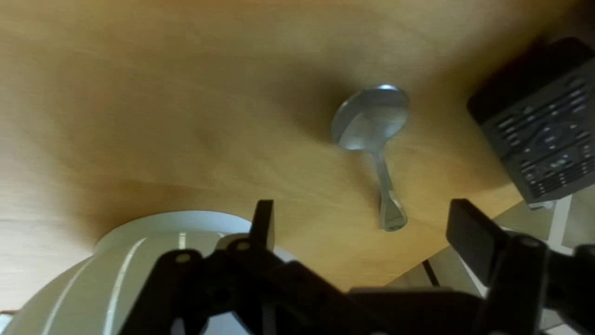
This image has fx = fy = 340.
3D distance between the white bowl seen at column 88, row 290 and pixel column 316, row 277 = 0.127 m
d(pixel column 143, row 204, the spoon seen at column 373, row 133) = 0.142 m
range to pixel column 495, row 217 = 0.326 m
depth at pixel column 143, row 204 = 0.206 m
camera-nearest of pixel column 572, row 144 and the white bowl seen at column 88, row 290 = the white bowl seen at column 88, row 290
measured depth of the spoon seen at column 373, row 133 = 0.186 m
pixel column 316, row 277 vs pixel column 396, row 215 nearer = pixel column 316, row 277
